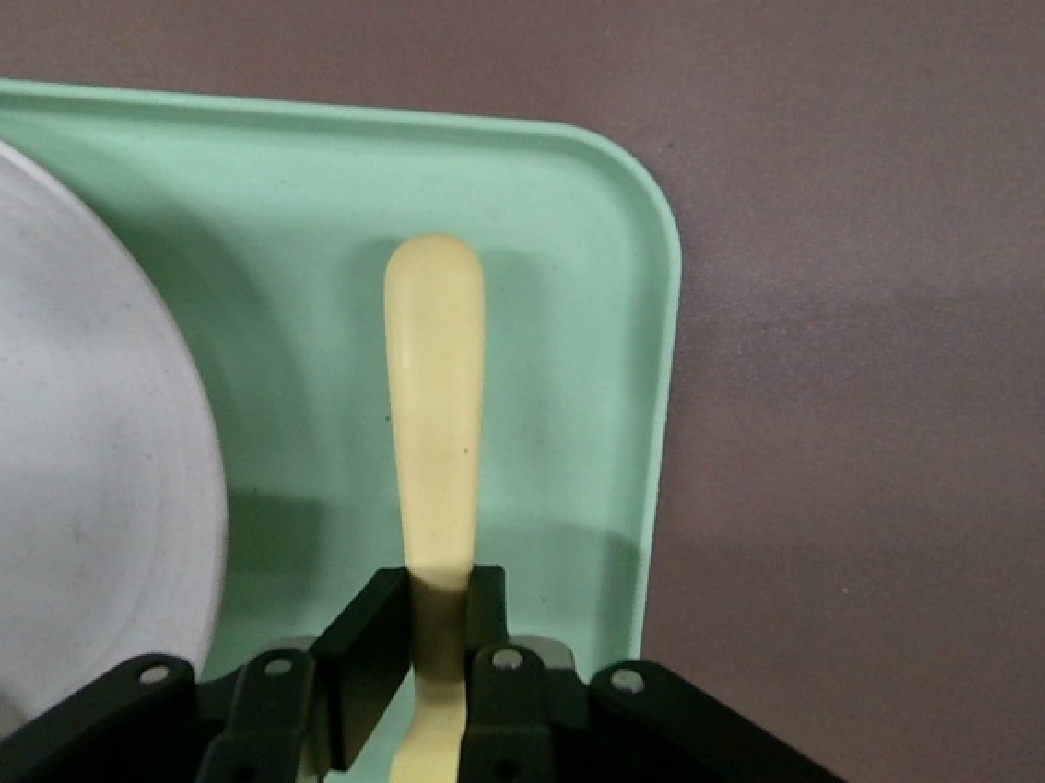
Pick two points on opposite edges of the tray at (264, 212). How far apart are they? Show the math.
True size ≈ 14.5 cm
Opposite edges: (244, 657), (288, 103)
Size in the image = √((288 − 244)² + (657 − 103)²) = 556 px
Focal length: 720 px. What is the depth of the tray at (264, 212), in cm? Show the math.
Depth = focal length × true size ÷ size in the image = 720 × 14.5 ÷ 556 = 18.8 cm
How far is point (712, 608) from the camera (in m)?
0.192
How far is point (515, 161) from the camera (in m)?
0.177
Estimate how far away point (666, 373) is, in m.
0.174
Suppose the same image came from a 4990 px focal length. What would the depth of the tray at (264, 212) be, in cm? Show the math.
Depth = focal length × true size ÷ size in the image = 4990 × 14.5 ÷ 556 = 130.1 cm
